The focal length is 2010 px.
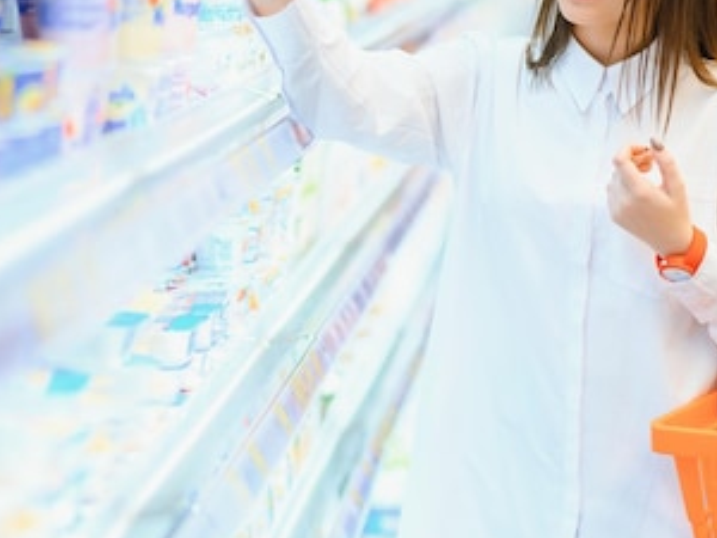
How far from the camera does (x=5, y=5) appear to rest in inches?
67.3

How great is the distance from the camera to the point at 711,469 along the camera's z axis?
224 cm

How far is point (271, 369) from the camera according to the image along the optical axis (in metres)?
2.41

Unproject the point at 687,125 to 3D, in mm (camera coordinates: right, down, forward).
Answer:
(399, -174, 2415)

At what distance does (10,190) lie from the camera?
150 centimetres

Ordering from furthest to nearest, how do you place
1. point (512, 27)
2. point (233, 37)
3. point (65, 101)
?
point (512, 27) > point (233, 37) > point (65, 101)

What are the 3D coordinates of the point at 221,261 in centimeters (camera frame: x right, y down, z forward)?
(-16, -1, 239)

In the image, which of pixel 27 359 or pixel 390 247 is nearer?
pixel 27 359

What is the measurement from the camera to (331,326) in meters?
2.80

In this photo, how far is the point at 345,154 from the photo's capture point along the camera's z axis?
11.2 ft

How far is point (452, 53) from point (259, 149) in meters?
0.49

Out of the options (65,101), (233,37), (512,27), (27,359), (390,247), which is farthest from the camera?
(512,27)

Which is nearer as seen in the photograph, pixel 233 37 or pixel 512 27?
pixel 233 37

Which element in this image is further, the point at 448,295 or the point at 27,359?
the point at 448,295

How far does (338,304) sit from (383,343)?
982 mm

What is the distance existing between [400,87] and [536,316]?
34 centimetres

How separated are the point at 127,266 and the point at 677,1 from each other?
3.41ft

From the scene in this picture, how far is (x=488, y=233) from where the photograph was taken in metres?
2.51

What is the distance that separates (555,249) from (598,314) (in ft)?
0.31

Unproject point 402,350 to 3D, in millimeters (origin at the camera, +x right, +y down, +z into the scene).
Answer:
(90, 164, 4060)

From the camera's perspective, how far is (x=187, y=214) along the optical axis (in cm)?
178

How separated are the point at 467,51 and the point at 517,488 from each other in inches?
22.3

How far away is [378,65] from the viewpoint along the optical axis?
2.49 meters
